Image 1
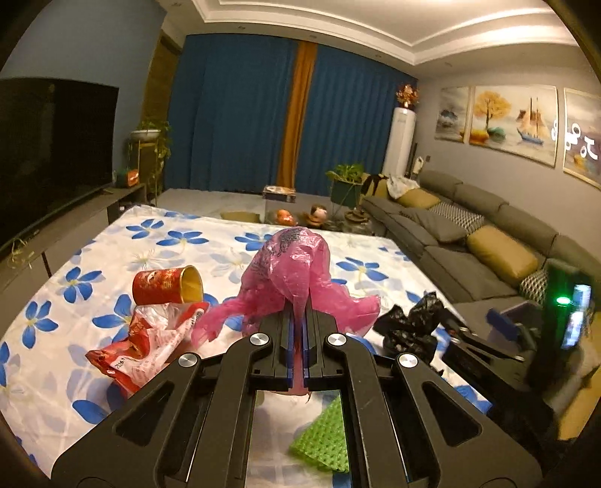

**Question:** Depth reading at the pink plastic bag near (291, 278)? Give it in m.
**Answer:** 0.103

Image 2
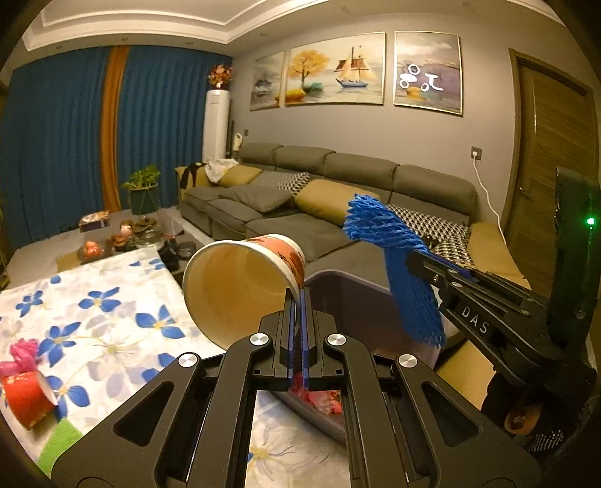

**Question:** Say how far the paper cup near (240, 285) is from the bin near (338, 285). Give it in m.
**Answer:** 0.266

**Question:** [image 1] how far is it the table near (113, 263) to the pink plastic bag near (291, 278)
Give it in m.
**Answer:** 0.411

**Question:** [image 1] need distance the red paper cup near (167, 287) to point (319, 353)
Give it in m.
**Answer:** 0.220

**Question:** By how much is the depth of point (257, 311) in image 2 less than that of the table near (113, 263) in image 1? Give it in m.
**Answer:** 0.168

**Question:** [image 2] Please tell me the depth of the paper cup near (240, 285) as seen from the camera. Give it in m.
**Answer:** 0.160

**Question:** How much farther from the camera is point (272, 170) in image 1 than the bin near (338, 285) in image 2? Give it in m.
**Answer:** 2.829

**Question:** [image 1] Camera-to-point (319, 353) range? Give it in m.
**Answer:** 0.078

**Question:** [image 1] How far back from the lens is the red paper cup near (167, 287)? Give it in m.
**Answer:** 0.230

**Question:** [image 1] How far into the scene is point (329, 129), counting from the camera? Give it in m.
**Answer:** 3.064

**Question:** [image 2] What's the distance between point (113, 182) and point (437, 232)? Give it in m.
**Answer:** 3.509

